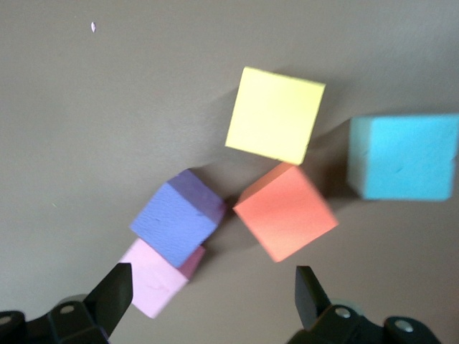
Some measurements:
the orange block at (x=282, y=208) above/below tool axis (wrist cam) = 0.030 meters up
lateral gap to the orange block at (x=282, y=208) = 0.051 meters right
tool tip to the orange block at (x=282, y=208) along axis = 0.063 meters
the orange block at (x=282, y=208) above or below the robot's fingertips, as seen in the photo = above
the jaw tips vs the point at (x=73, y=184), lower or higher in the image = lower
